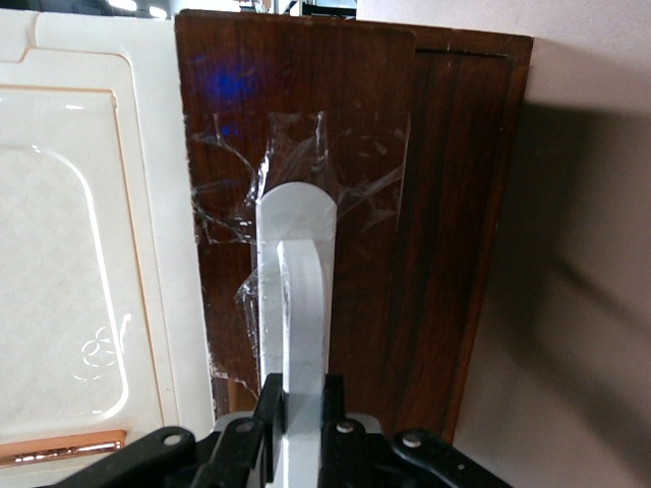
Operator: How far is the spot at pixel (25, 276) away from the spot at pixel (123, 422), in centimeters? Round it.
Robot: Looks like 14 cm.
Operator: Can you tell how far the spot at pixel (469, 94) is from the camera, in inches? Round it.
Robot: Estimated at 10 in.
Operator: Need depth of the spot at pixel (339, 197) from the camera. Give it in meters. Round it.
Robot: The camera is 0.15 m from the spot at pixel (339, 197).
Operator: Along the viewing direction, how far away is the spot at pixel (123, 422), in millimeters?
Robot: Maybe 311 mm.
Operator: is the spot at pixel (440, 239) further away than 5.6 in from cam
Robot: Yes.
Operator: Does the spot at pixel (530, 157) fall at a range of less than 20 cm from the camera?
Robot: No.
